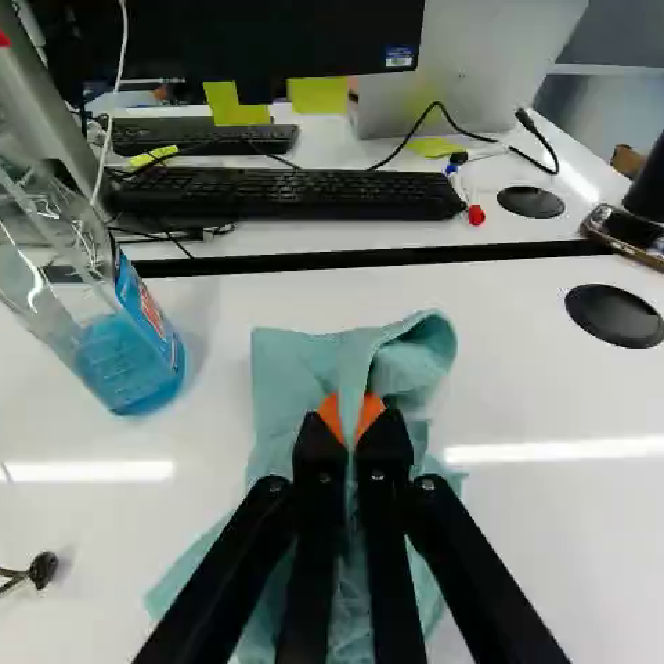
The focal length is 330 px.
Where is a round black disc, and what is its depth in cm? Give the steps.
Location: (527, 201)
Edge pixels: (497, 195), (563, 208)
Apparent size = √((563 - 497)² + (208 - 195)²) = 67 px
Real size ≈ 9.0 cm
Depth = focal length × real size / apparent size = 330 × 9.0 / 67 = 44.3 cm
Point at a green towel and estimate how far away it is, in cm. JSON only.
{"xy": [303, 372], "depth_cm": 23.4}
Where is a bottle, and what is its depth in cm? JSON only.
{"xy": [49, 256], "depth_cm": 17.2}
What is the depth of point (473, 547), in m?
0.101
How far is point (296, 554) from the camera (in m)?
0.101
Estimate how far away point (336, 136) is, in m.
0.629
